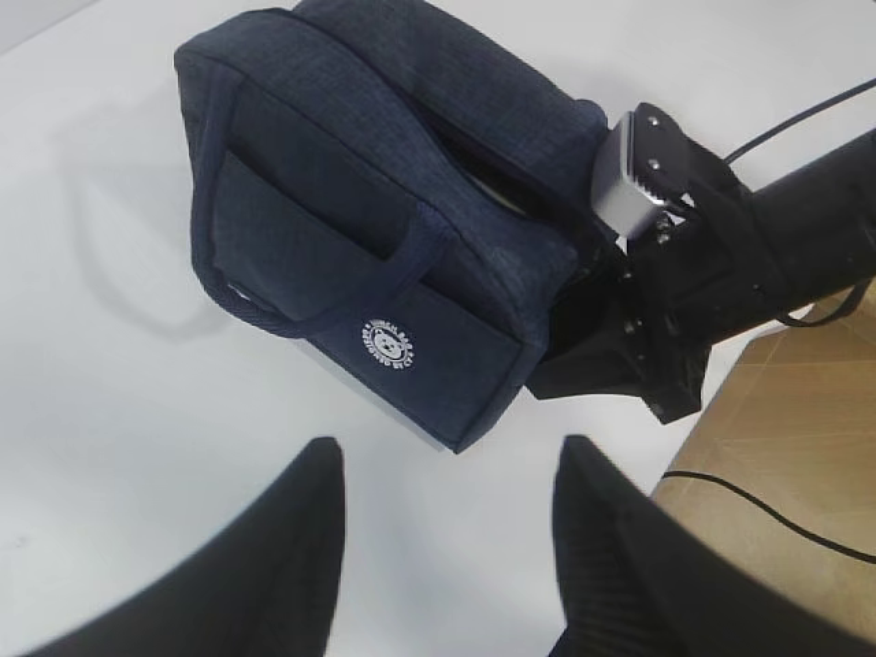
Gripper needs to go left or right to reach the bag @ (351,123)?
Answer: Left
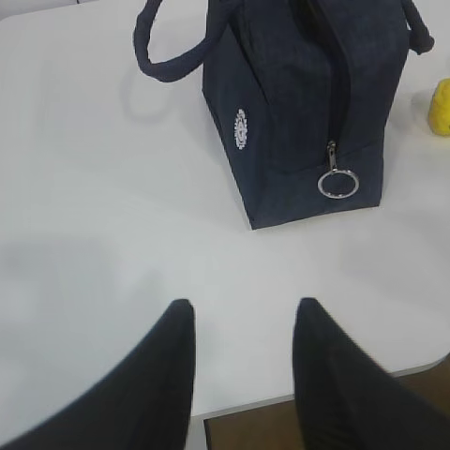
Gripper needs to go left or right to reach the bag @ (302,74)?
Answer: Right
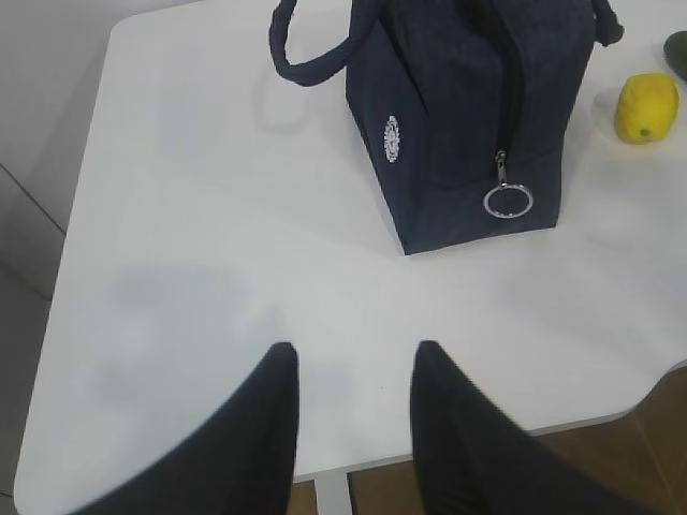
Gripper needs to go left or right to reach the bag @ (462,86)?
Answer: Right
